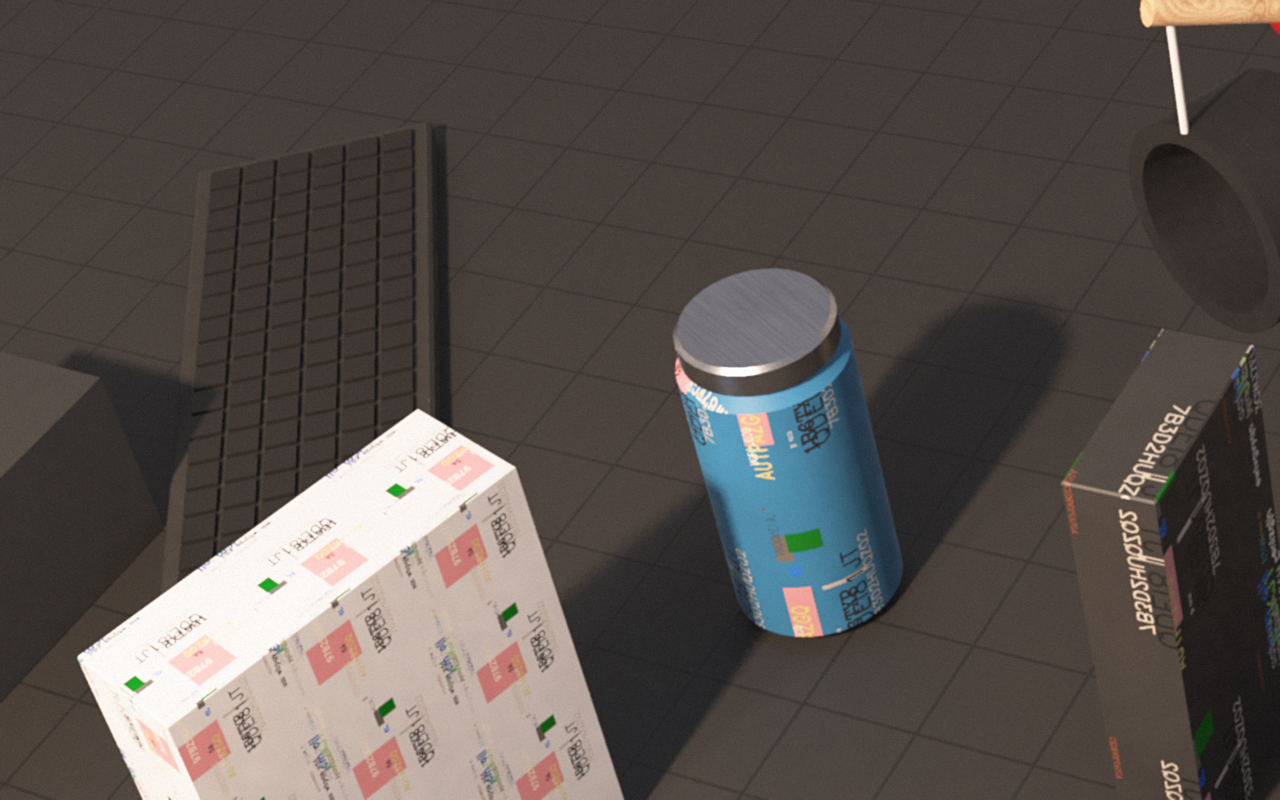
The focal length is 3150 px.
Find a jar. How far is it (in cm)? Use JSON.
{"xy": [787, 452], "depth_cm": 126.8}
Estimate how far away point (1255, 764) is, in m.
1.218
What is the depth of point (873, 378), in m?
1.463
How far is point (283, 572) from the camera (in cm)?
114.3
